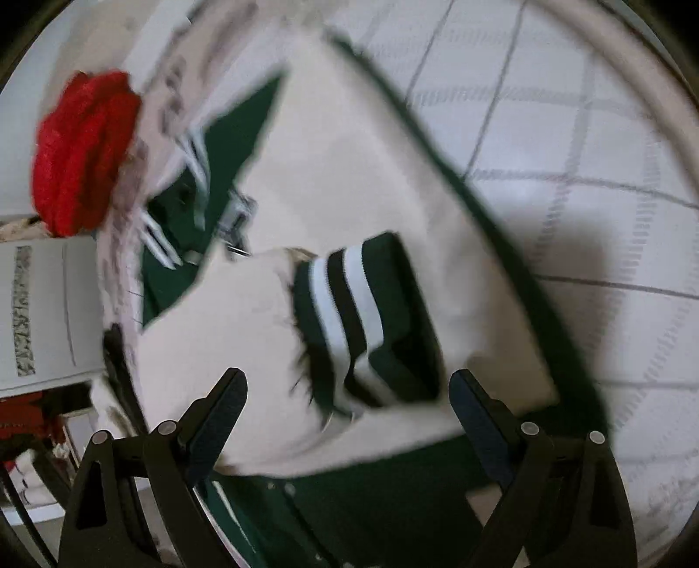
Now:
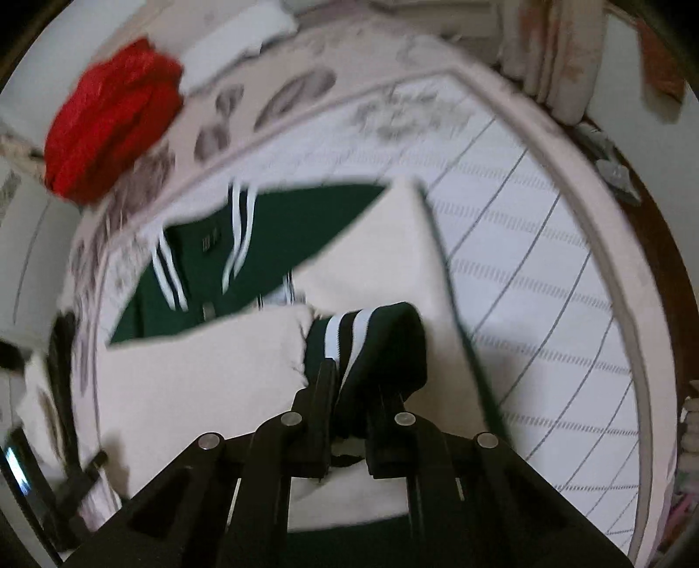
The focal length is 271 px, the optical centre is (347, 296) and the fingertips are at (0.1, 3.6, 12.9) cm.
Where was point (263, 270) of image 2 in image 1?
[223, 193]
